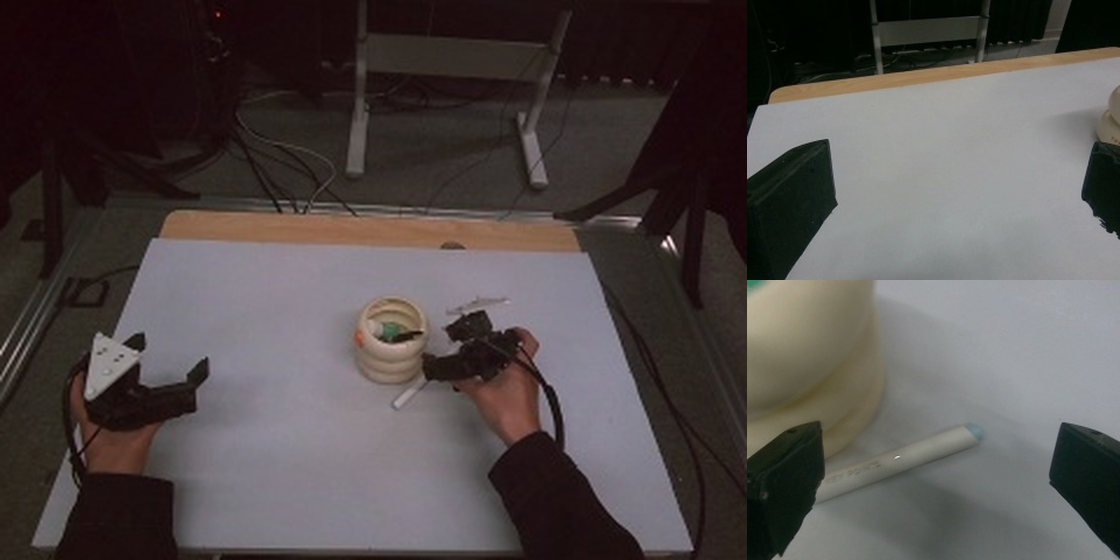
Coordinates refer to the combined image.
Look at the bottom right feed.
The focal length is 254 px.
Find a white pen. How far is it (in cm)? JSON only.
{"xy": [897, 458], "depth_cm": 13.2}
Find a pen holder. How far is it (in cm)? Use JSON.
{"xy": [774, 362], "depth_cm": 6.0}
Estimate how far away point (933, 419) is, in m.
0.15
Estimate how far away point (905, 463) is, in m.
0.13
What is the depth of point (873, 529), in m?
0.13
